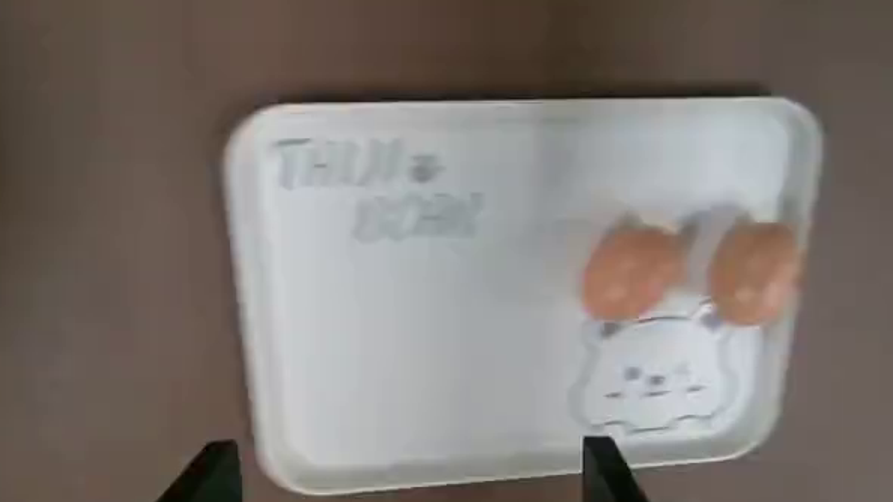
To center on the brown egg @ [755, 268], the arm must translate right.
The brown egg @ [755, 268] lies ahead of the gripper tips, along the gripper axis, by 15.7 cm.
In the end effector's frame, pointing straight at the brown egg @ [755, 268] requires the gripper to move up.
